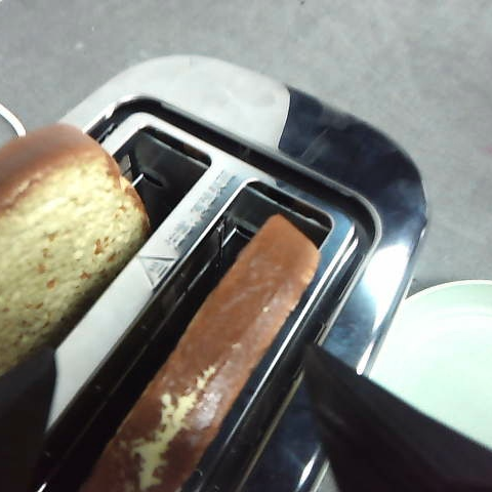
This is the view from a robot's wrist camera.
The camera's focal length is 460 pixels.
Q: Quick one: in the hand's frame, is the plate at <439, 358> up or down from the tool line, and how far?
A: 11.7 cm down.
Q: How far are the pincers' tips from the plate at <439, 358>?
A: Around 27.7 cm.
